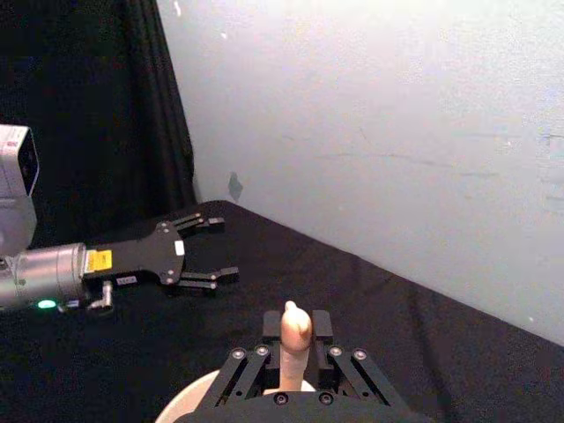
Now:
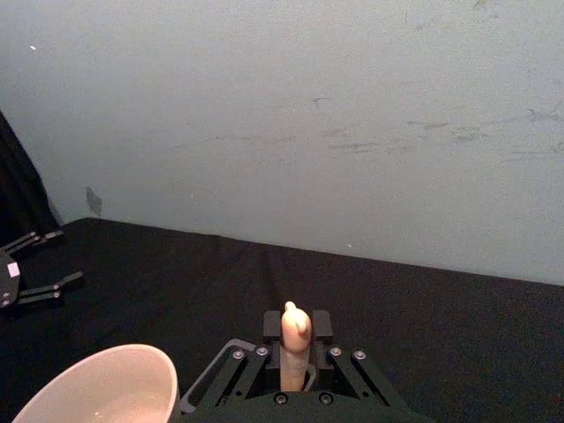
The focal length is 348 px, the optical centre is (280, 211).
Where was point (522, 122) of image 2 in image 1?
out of view
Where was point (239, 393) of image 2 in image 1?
on the gripper
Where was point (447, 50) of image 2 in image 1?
out of view
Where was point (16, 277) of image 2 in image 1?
[181, 256]
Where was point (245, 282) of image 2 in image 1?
[389, 322]
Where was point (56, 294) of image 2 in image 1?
[213, 285]
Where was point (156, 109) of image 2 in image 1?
[329, 112]
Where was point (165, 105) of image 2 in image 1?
[341, 109]
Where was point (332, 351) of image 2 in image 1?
on the gripper
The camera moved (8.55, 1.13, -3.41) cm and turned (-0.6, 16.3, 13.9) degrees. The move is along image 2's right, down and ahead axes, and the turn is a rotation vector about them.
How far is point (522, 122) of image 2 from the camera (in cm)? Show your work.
Match in image 1: out of view, so can't triangulate
Depth ≈ 32.2 cm
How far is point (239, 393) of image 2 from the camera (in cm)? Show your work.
Match in image 1: it moves with the camera, so can't triangulate
Depth ≈ 11.3 cm
